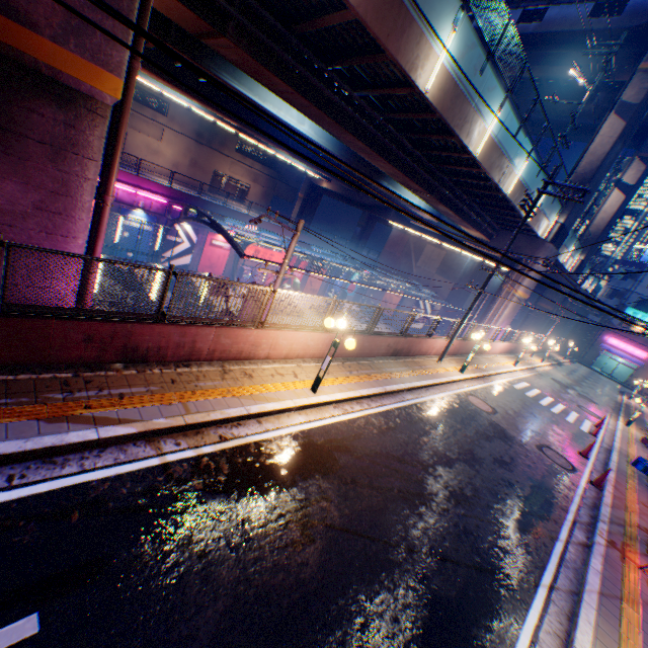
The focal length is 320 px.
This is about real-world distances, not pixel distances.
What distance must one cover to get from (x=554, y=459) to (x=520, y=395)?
6.81 m

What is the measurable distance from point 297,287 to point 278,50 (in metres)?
23.0

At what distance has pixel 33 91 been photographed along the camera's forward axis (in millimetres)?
5289

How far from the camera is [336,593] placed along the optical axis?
4672 mm

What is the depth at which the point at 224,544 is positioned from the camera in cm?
465

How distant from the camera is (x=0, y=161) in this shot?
5.45 metres

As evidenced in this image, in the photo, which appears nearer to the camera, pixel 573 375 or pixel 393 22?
pixel 393 22

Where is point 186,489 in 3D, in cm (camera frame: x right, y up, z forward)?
(-219, -264, 516)

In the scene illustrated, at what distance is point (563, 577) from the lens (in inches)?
269

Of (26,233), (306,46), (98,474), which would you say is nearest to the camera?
(98,474)

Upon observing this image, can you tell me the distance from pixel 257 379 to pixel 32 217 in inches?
220

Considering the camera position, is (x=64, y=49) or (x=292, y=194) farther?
(x=292, y=194)

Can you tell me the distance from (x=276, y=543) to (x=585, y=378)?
43.6 metres

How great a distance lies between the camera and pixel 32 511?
13.3 ft

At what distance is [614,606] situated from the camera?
20.9ft

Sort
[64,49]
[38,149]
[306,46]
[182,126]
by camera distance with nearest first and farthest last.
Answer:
[64,49] < [38,149] < [306,46] < [182,126]

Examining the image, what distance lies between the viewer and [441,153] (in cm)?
1590

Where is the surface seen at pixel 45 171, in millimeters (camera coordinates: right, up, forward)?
(-5028, 2747, 5840)

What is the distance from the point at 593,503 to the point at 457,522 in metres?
6.76

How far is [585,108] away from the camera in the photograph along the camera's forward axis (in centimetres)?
3344

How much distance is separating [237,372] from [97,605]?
5.17 metres

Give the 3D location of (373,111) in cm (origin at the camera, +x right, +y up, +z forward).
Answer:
(211, 910, 1391)

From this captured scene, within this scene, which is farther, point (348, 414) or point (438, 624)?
point (348, 414)
